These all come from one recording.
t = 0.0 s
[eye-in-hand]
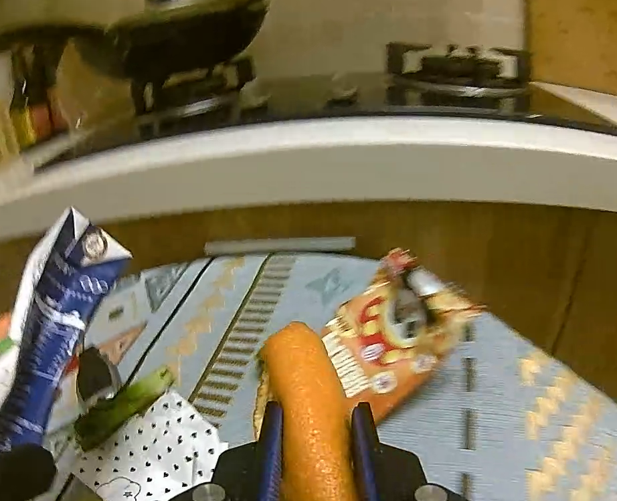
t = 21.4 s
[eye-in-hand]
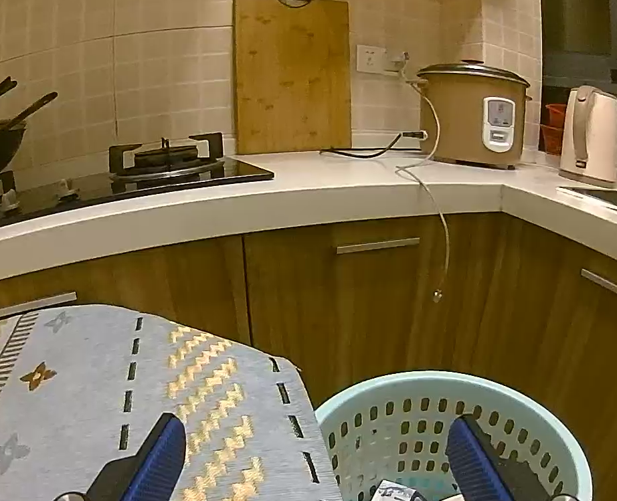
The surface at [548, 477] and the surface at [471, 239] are 44.2 cm apart.
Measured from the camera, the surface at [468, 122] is 82.8 cm away.
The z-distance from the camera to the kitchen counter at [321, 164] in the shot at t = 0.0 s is 32.8 cm.
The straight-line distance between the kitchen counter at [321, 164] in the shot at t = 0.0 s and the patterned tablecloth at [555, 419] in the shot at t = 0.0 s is 24.9 cm.
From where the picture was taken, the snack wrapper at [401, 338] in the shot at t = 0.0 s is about 22.8 cm away.
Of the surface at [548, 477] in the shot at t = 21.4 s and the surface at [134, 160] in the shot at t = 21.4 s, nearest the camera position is the surface at [548, 477] in the shot at t = 21.4 s.
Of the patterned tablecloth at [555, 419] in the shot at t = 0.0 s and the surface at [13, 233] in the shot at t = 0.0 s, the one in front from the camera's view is the patterned tablecloth at [555, 419] in the shot at t = 0.0 s.
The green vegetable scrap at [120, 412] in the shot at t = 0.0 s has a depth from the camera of 22.2 cm.
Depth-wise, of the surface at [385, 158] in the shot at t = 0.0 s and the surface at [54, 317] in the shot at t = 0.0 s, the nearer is the surface at [54, 317] in the shot at t = 0.0 s.
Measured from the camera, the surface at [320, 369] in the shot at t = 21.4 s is 64.7 cm away.
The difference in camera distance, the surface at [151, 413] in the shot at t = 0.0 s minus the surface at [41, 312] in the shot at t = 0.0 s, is 9.1 cm.
